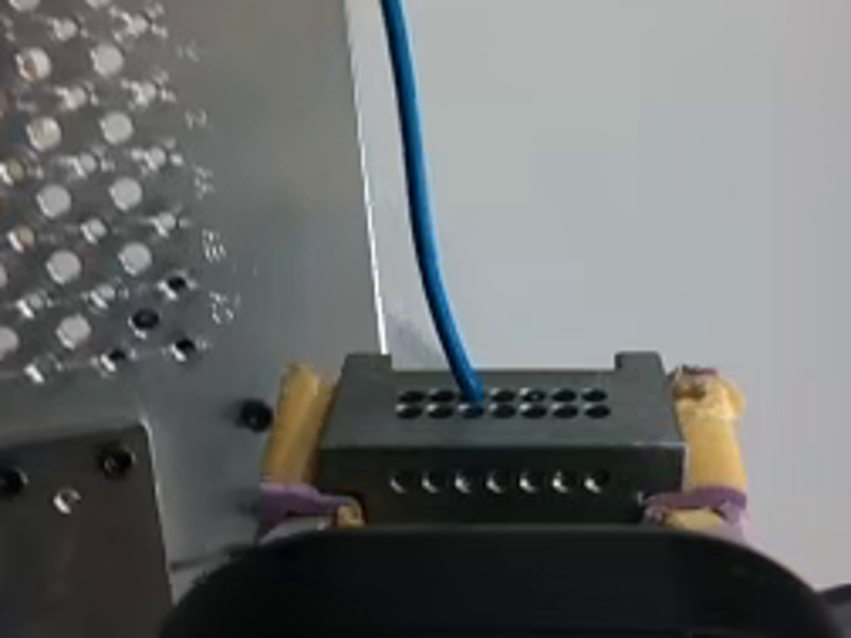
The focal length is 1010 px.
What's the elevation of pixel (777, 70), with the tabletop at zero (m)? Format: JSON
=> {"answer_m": 0.000}
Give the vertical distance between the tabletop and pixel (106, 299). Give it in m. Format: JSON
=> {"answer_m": 0.017}
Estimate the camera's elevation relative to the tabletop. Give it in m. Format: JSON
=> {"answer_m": 0.342}
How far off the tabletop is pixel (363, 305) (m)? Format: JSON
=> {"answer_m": 0.019}
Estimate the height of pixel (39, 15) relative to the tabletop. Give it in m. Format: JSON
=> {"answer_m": 0.015}
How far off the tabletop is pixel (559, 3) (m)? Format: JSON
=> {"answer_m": 0.000}
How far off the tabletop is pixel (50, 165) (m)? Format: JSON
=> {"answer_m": 0.016}
